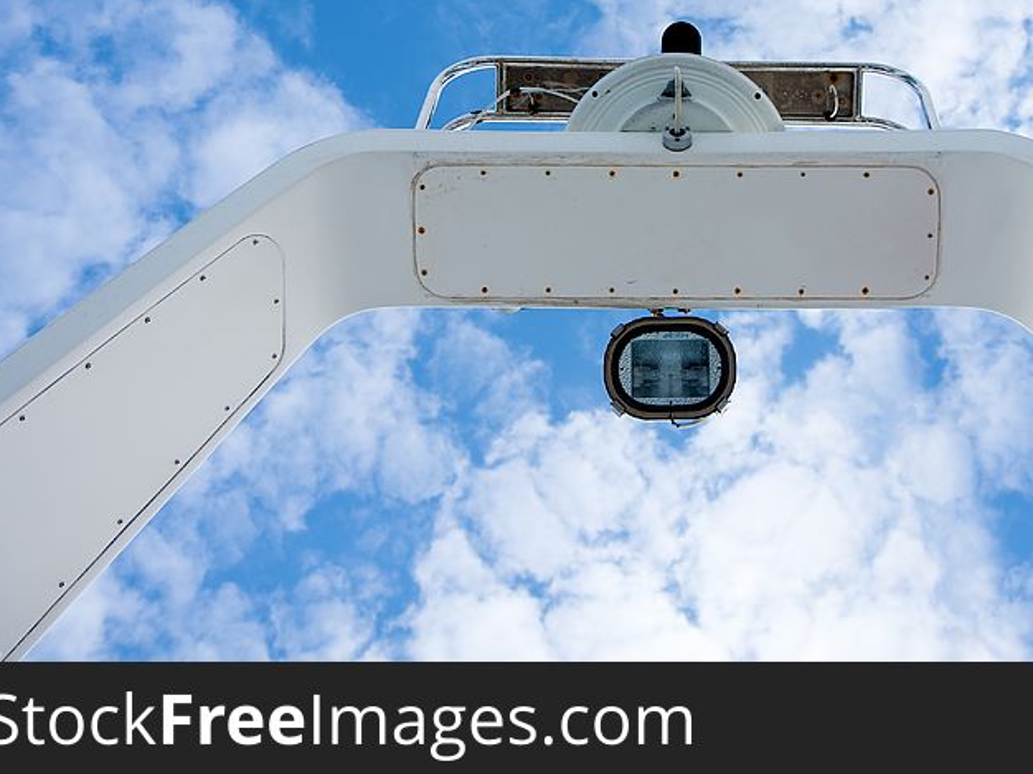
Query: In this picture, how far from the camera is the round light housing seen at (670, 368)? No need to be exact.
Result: 111 in.
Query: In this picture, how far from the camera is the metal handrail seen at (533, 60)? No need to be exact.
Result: 144 in.
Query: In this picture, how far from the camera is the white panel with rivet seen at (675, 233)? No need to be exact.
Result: 109 in.
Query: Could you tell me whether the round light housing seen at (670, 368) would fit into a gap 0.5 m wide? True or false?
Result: True.
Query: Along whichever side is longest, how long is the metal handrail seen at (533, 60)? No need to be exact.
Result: 52 in.
